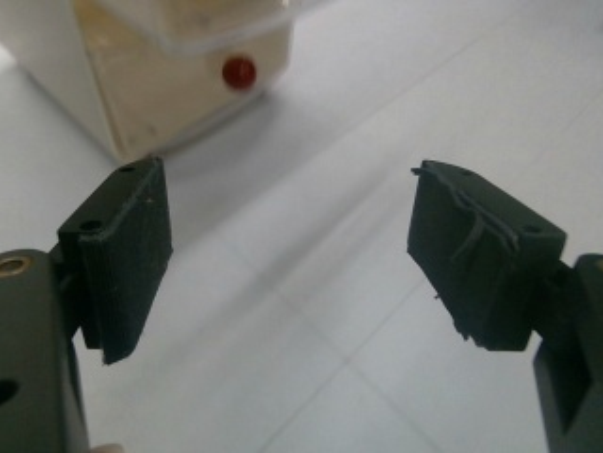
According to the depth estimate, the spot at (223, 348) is 17.2 cm from the camera.
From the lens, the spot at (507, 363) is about 18.3 cm away.
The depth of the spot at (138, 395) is 15.7 cm.
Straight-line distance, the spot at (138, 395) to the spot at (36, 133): 17.5 cm.
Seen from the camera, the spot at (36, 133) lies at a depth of 23.4 cm.
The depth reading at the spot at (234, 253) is 20.0 cm.
